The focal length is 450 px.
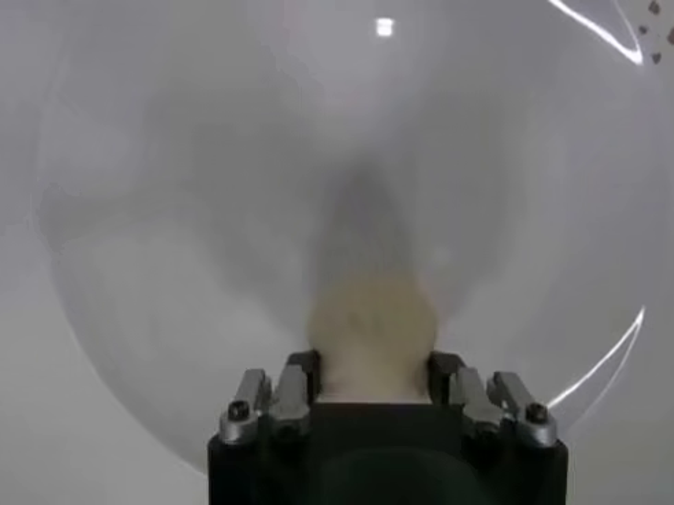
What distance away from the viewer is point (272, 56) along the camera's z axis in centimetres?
23.5

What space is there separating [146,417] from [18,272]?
10.1cm

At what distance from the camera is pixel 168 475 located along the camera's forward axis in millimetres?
245

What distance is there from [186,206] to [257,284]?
0.06m

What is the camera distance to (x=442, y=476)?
0.12 meters

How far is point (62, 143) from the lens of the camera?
0.22 m

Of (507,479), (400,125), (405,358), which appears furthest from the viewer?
(400,125)

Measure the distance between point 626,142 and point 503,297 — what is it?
0.11 meters

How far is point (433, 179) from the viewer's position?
0.25 metres

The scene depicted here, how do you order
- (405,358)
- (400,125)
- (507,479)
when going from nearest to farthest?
1. (507,479)
2. (405,358)
3. (400,125)

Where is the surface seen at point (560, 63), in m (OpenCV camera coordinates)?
(0.123, -0.103, 0.241)

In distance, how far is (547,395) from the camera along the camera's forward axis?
259 millimetres

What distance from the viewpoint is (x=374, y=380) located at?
218 mm

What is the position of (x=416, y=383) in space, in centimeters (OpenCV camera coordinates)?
(3.9, 6.4, 21.8)

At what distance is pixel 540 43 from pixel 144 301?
253mm

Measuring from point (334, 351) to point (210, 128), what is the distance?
0.430 ft

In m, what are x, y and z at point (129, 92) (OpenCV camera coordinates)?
(-0.103, -0.079, 0.225)

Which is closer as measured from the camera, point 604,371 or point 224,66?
point 224,66

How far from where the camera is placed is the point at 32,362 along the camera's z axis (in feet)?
0.78

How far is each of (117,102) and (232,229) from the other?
0.273 ft

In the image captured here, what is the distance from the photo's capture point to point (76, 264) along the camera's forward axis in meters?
0.23

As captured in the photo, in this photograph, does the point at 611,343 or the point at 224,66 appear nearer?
the point at 224,66

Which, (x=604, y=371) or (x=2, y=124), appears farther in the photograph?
(x=604, y=371)
